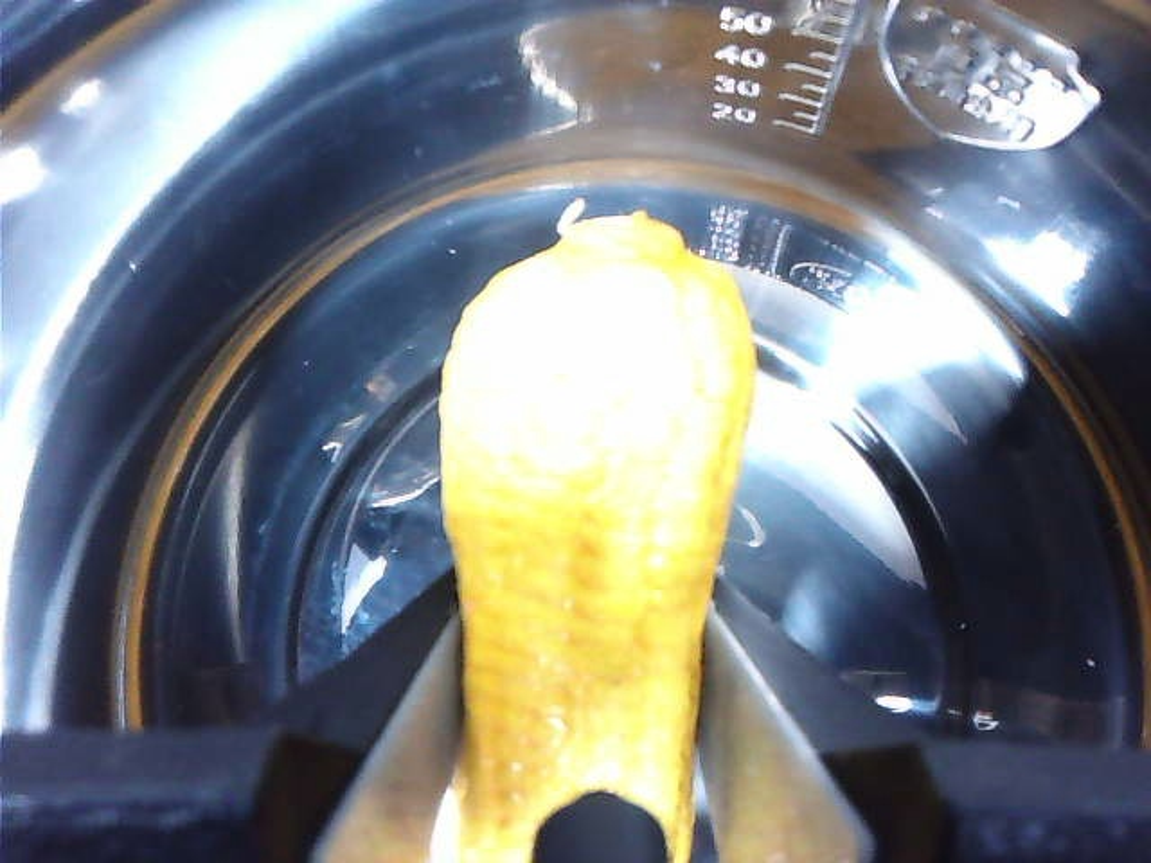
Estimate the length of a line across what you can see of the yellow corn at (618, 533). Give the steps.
True size ~ 3.5 cm
Edges: (446, 531), (725, 535)
Apparent size = sqrt((725 - 446)**2 + (535 - 531)**2) = 279 px
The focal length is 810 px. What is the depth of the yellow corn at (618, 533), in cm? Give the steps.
Depth = focal length * true size / apparent size = 810 * 3.5 / 279 = 10.2 cm
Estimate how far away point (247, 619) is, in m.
0.18
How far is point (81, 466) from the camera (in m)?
0.15
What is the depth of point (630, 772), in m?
0.10
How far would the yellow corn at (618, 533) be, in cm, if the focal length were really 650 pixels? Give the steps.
Depth = focal length * true size / apparent size = 650 * 3.5 / 279 = 8.2 cm
